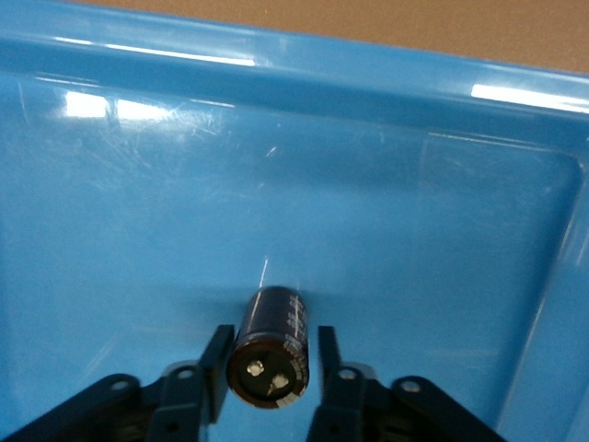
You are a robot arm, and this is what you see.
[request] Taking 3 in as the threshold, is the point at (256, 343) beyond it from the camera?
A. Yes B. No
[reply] A
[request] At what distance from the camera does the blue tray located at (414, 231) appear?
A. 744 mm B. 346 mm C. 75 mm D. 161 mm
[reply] D
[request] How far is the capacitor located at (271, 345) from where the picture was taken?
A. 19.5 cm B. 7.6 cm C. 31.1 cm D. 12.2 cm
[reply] D
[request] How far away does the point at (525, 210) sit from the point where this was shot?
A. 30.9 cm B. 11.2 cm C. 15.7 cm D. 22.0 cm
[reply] C
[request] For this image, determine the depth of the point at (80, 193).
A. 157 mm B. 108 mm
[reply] A
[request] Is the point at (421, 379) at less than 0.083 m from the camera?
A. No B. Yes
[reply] A
